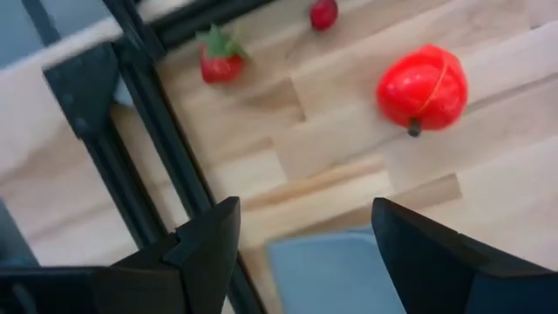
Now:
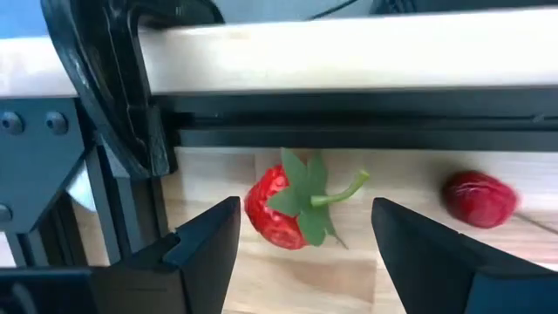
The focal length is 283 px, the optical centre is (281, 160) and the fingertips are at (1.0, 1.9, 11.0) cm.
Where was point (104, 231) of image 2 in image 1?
[141, 115]
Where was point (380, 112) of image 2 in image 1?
out of view
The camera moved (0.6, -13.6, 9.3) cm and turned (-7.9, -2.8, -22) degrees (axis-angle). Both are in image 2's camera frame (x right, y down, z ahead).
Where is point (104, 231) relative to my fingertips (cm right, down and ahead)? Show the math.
In image 1: (141, 115)
Lens distortion: small
Without the rotation = (141, 115) rotated by (7.9, 2.8, 22) degrees = (187, 28)
Shift in y = 28 − 231 = -203 px
Pixels from centre = 28 − 160 = -132 px
Depth = (focal length × move down − pixels from centre × move ahead) / shift = (283 × (-13.6) − (-132) × 9.3) / (-203) = (-3848.8 − (-1227.6)) / (-203) = -2621.2 / (-203) = 12.9 cm
Right of the camera = (x − centre x) × depth / focal length = (104 − 281) × 12.9 / 283 = -8.1 cm
Down from the camera = (y − centre y) × depth / focal length = (231 − 160) × 12.9 / 283 = 3.2 cm
From the fingertips = (right, down, depth) − fingertips = (-8.1, 3.2, 12.9) − (1.0, 1.9, 11.0) = (-9.1, 1.3, 1.9) cm
Between the fingers? no
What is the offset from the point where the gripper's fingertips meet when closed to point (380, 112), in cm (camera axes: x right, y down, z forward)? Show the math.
In image 1: out of view, so can't triangulate
Depth by eye ≈ 9.3 cm
Right of the camera = (x − centre x) × depth / focal length = (380 − 281) × 9.3 / 283 = 3.3 cm
Down from the camera = (y − centre y) × depth / focal length = (112 − 160) × 9.3 / 283 = -1.6 cm
From the fingertips = (right, down, depth) − fingertips = (3.3, -1.6, 9.3) − (1.0, 1.9, 11.0) = (2.3, -3.5, -1.7) cm
Between the fingers? no
